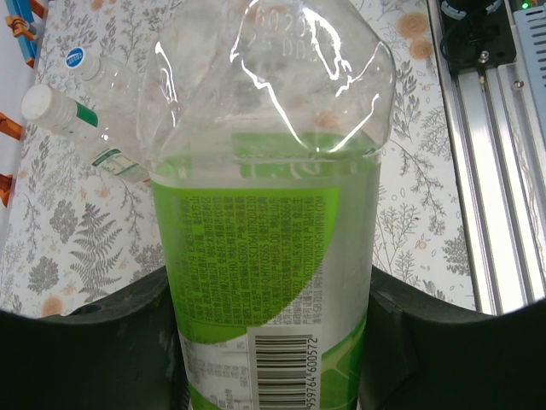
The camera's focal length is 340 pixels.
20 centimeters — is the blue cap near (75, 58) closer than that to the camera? no
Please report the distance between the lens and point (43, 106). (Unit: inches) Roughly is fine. 12 inches
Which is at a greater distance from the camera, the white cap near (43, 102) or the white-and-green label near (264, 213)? the white cap
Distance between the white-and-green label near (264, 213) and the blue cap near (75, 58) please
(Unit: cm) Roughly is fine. 42 centimeters
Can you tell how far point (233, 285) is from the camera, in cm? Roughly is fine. 7 centimeters
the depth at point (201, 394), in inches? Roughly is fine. 3 inches
